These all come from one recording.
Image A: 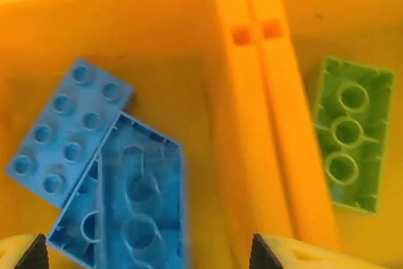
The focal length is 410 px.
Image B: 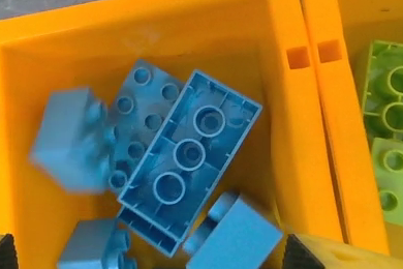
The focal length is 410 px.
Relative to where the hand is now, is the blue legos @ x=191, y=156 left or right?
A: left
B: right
B
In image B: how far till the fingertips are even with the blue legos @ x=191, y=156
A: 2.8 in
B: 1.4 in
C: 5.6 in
A
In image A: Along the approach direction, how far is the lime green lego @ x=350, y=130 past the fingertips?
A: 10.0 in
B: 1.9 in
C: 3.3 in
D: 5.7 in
C
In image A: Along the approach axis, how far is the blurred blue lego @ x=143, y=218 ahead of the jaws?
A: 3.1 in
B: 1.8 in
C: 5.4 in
B
